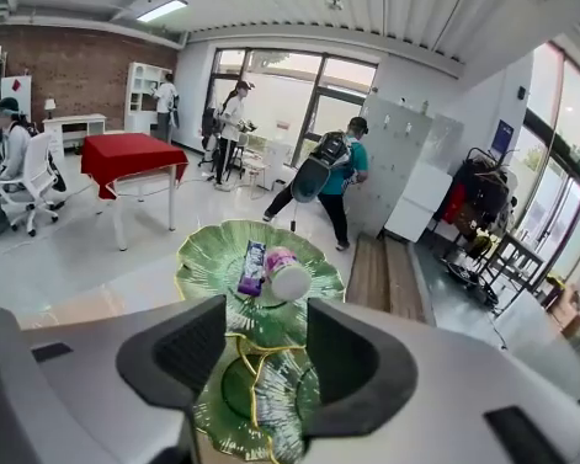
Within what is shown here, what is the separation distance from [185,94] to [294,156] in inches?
125.54

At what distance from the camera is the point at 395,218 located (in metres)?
2.462

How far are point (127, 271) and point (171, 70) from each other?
493.3cm

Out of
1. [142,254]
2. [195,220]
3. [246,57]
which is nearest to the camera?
[142,254]

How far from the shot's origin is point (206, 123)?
310.5cm

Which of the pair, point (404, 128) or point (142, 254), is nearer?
point (142, 254)

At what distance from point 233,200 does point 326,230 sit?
1384 mm

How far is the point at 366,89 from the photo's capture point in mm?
2490

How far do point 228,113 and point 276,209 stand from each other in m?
1.462

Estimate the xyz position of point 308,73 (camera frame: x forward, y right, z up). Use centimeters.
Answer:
(266.3, 40.7, 282.0)

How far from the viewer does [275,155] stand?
2.854 meters

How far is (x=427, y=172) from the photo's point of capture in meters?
2.044

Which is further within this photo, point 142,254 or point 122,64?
point 122,64

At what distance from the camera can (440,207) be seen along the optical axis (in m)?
2.286

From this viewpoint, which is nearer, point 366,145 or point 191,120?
point 366,145

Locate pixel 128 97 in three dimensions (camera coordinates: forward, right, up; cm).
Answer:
(251.8, -345.0, 284.5)

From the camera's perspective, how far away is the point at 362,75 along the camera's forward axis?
2.408 m

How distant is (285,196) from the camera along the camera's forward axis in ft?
7.016

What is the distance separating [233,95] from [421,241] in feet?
11.344

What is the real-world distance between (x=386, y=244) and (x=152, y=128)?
16.774 ft

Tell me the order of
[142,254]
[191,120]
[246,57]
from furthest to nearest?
[191,120] > [246,57] > [142,254]

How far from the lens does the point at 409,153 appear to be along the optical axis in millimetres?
2082

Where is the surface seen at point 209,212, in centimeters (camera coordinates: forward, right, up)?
(207.9, -94.9, 22.4)
